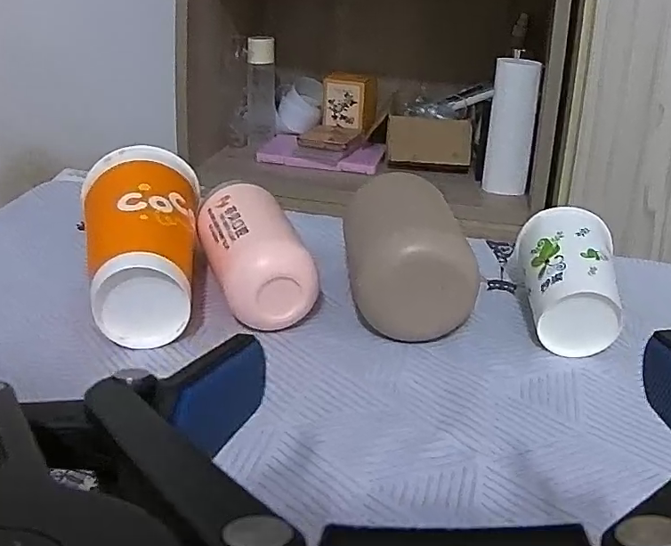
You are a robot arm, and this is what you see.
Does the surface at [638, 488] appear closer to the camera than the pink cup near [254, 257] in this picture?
Yep

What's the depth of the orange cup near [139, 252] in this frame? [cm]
36.0 cm

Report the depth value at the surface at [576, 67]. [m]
0.636 m

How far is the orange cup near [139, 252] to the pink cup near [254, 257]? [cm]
6.6 cm

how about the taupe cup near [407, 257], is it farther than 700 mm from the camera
Nope

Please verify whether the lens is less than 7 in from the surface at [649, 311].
Nope

